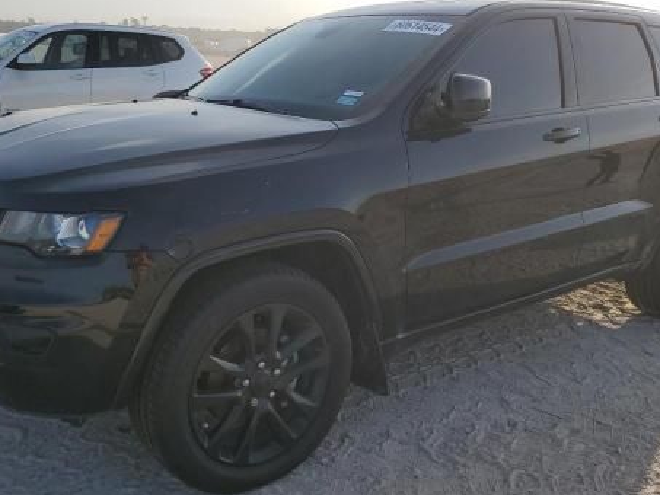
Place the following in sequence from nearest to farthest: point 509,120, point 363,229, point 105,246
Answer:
point 105,246, point 363,229, point 509,120

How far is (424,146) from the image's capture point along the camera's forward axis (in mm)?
3217

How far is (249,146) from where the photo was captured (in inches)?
112

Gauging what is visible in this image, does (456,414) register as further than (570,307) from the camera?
No

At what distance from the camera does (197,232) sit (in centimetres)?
261

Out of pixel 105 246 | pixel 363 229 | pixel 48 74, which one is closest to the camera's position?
pixel 105 246

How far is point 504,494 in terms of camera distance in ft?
9.91

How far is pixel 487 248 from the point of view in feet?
11.4

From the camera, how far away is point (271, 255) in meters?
2.94

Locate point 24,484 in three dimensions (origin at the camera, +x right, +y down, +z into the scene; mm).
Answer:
(-1140, 881, 3009)

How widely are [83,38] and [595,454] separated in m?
8.18

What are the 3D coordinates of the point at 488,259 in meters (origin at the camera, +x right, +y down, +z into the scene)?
(0.70, 0.05, 3.50)

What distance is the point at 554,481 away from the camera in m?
3.11

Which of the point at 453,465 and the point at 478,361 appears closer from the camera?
the point at 453,465

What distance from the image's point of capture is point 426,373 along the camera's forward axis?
4.04m

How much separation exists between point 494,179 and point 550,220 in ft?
1.52

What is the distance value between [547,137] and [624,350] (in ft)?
4.76

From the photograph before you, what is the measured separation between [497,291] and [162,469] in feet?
5.37

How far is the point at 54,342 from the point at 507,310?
209cm

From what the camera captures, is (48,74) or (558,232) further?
(48,74)

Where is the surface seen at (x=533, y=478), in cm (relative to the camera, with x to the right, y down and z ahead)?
(80, 90, 313)

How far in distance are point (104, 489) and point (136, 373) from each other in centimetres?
62

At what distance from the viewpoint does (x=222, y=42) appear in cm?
7647
